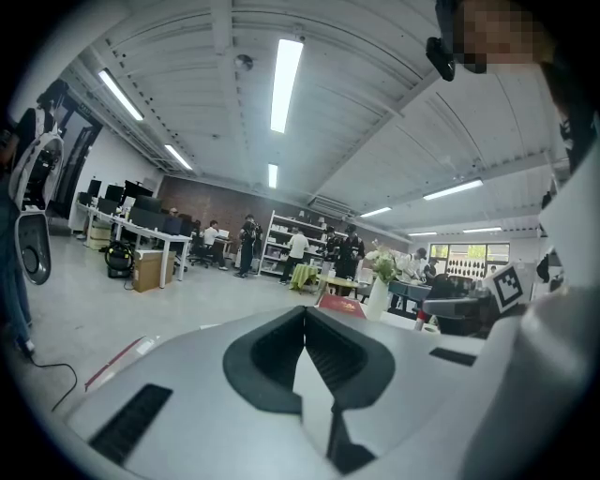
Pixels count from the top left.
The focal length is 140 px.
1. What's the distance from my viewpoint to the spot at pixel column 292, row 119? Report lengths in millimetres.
1799
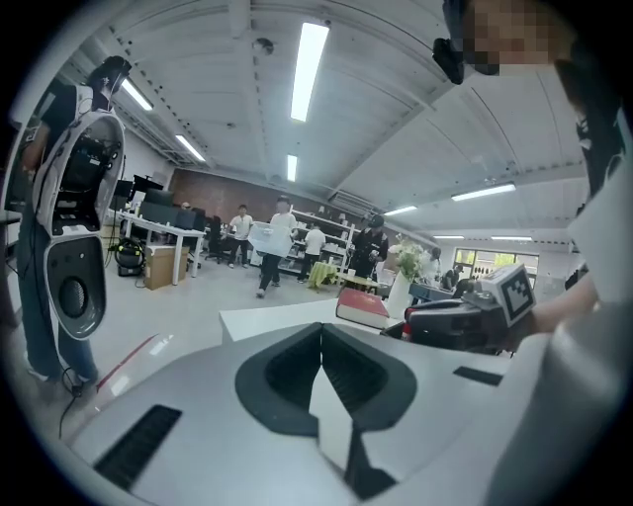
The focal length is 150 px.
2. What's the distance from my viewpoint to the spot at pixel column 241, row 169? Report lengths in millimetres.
3954
